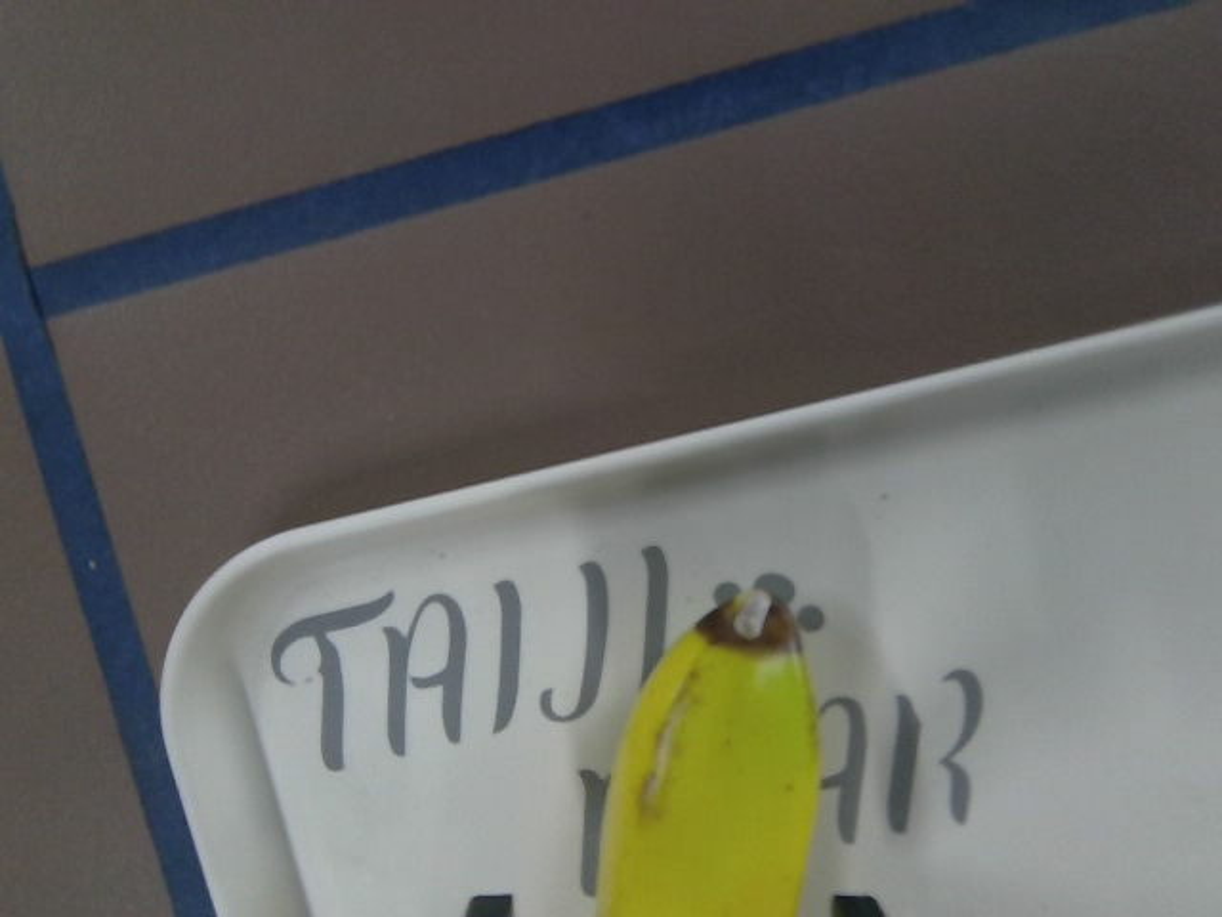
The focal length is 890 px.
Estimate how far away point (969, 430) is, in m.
0.158
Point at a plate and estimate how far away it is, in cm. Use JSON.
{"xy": [401, 686], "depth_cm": 17.0}
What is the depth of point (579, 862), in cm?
17.2
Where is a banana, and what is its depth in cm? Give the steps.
Pixel: (715, 778)
Endpoints: (620, 747), (820, 768)
Size in pixels = √((820 − 620)² + (768 − 747)²) = 201 px
Physical size ≈ 3.2 cm
Depth = focal length × physical size ÷ size in pixels = 890 × 3.2 ÷ 201 = 14.2 cm
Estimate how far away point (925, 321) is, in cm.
15.9
